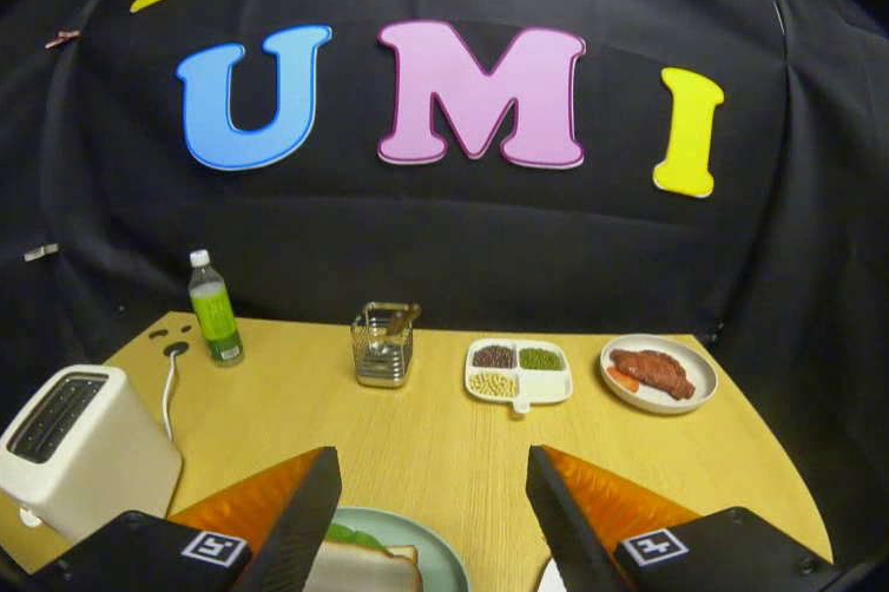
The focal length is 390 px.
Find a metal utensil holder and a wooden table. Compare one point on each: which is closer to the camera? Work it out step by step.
Metal utensil holder: pixel (383, 346), depth ≈ 52.7 cm
Wooden table: pixel (432, 444), depth ≈ 44.5 cm
Comparison: 44.5 < 52.7
Answer: wooden table
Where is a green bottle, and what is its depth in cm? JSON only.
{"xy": [215, 311], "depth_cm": 53.1}
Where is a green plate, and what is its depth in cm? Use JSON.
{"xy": [443, 585], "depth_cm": 25.3}
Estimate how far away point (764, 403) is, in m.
0.69
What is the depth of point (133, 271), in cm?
69.2
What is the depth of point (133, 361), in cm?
54.5
